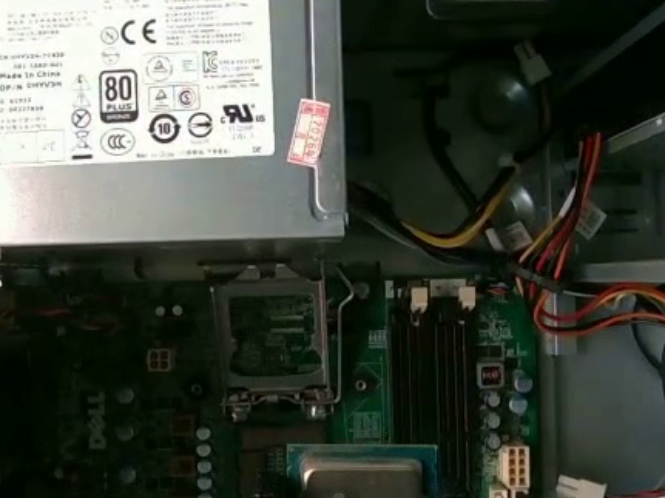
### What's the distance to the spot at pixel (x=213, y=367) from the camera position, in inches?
10.9 in.

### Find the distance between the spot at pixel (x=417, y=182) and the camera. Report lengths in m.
0.293 m.

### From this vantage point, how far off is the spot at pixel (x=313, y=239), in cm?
14.6 cm.

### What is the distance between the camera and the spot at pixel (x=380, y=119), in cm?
29.3 cm.

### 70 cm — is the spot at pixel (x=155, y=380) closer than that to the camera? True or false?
True.

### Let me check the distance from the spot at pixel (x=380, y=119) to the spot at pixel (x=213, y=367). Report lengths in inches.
5.5 in.

